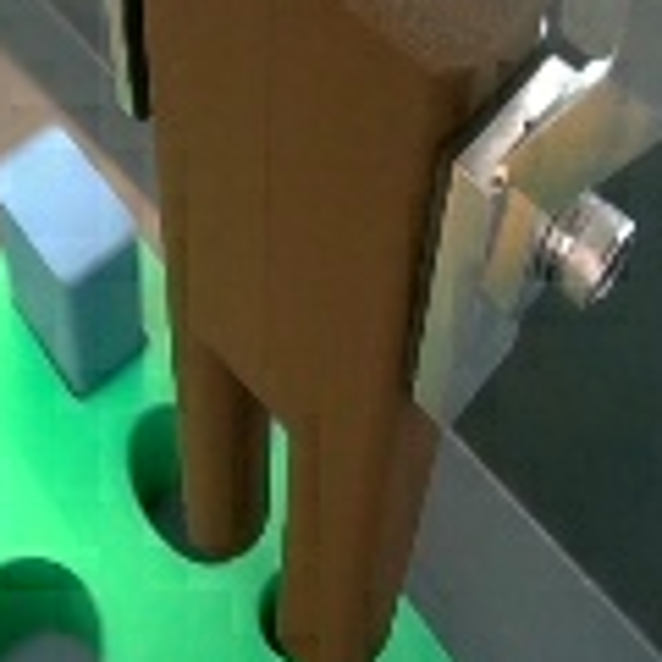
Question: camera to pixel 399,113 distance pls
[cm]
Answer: 11 cm

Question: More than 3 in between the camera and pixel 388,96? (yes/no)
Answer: Yes

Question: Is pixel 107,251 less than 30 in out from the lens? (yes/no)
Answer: Yes

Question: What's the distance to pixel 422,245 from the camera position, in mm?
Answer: 120 mm

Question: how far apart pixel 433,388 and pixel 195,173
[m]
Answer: 0.05 m

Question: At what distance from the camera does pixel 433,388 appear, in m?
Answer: 0.13 m

